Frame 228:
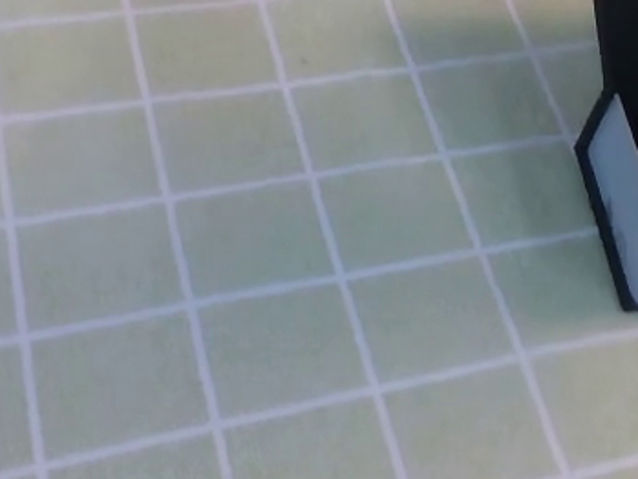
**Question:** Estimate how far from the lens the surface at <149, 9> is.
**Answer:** 40.1 centimetres.

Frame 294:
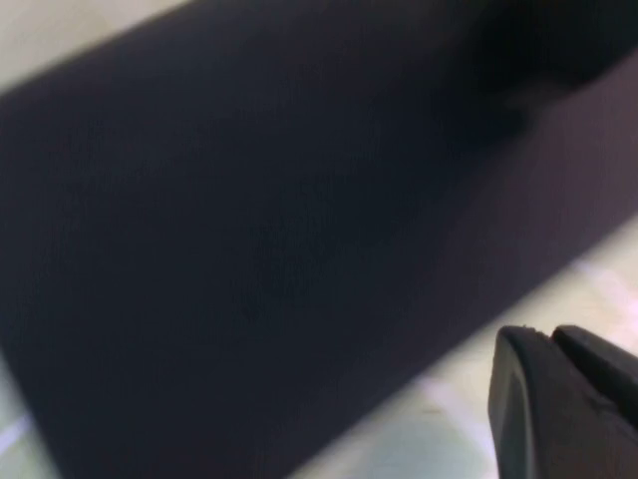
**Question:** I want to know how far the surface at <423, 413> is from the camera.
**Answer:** 13.9 centimetres.

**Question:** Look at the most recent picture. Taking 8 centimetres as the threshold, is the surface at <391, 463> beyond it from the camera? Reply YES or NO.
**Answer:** YES.

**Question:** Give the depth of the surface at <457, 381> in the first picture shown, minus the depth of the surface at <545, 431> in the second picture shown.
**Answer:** 26.5 centimetres.

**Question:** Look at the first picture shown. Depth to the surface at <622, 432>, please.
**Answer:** 33.4 centimetres.

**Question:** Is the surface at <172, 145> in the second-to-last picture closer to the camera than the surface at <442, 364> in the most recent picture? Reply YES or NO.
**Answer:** NO.

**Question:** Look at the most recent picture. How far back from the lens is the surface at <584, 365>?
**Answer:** 9.4 centimetres.

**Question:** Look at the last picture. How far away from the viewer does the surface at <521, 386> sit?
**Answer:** 8.7 centimetres.

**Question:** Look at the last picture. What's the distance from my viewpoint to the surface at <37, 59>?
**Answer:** 13.4 centimetres.

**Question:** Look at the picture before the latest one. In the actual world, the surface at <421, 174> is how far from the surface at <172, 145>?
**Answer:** 8.4 centimetres.

